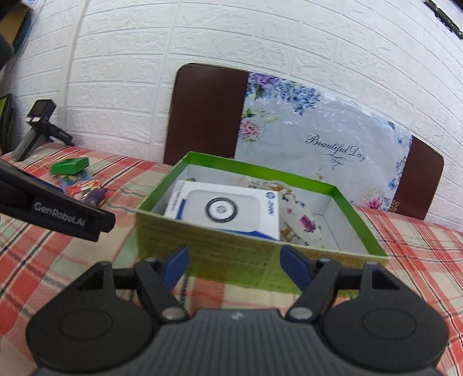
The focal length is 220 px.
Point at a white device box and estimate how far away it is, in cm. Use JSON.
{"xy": [237, 209], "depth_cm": 21.0}
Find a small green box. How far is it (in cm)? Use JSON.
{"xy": [71, 166], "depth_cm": 28.4}
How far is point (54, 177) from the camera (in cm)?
29.4
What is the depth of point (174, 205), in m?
0.206
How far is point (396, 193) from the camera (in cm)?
49.4
